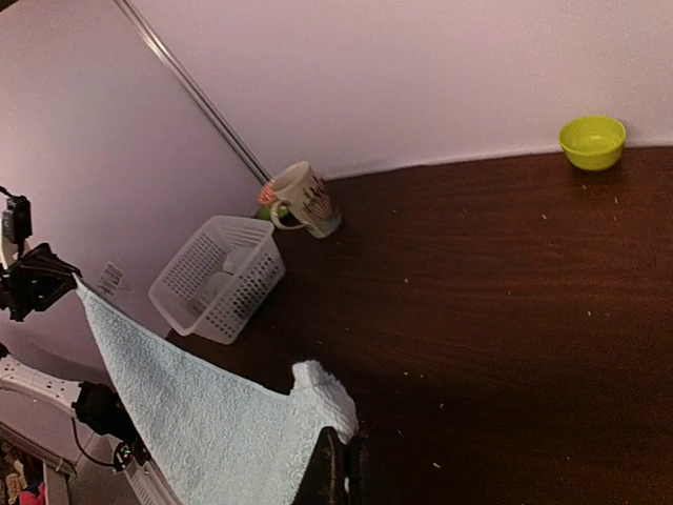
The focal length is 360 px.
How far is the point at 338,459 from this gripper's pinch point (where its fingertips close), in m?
0.020

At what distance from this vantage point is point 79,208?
2.247ft

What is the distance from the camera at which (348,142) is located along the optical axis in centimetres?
80.4

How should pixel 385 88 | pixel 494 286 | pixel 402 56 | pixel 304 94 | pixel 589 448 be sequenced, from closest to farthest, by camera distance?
pixel 589 448 < pixel 494 286 < pixel 402 56 < pixel 385 88 < pixel 304 94

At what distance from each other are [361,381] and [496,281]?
0.217 metres

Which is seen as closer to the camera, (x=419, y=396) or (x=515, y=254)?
(x=419, y=396)

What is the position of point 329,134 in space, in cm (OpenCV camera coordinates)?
(-2.8, -27.4, 81.3)

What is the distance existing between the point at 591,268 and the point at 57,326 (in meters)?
1.027

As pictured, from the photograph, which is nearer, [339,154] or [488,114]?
[488,114]

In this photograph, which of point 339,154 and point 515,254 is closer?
point 515,254

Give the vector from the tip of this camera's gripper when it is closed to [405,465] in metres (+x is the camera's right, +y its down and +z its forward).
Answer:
(0.066, 0.175, 0.237)

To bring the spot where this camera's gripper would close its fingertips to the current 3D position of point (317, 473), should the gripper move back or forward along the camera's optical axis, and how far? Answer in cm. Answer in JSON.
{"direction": "back", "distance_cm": 2.5}

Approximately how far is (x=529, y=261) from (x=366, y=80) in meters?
0.458

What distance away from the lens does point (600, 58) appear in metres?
0.380

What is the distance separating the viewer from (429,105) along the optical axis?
2.044 feet

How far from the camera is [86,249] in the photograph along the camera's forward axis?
0.701 m

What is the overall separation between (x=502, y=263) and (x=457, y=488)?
28.6 centimetres

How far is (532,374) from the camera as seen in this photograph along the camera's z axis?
324 millimetres

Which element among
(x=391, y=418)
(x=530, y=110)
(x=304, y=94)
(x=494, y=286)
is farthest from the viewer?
(x=304, y=94)

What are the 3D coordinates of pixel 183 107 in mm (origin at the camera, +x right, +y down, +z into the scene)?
(-444, -400, 881)

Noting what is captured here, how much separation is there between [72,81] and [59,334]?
61.5 cm

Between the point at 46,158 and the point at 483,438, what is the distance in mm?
972

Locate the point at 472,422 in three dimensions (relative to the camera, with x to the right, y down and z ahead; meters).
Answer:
(0.136, 0.179, 0.325)

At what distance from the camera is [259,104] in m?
0.844

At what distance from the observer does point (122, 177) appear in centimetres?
76.5

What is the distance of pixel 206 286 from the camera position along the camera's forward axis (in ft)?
2.745

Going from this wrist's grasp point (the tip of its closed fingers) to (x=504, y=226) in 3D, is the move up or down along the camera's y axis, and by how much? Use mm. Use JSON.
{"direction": "up", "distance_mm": 89}
